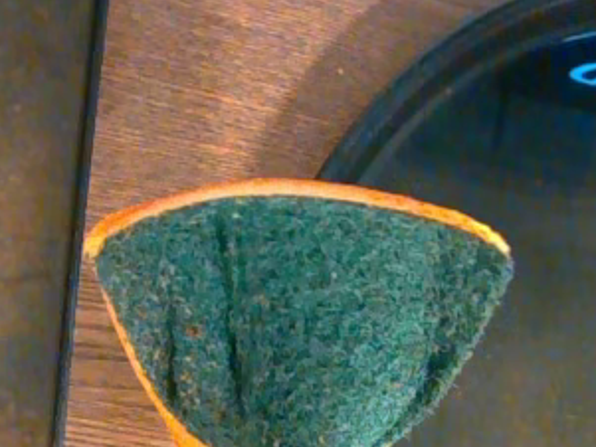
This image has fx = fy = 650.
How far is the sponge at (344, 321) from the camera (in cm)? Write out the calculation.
Actual size ≈ 5.3 cm
Opposite edges: (148, 390), (509, 264)
Apparent size = √((509 − 148)² + (390 − 264)²) = 382 px
Depth = focal length × actual size / apparent size = 650 × 5.3 / 382 = 9.0 cm
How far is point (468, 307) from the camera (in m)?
0.089
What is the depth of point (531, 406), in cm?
26.4
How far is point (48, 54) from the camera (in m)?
0.222
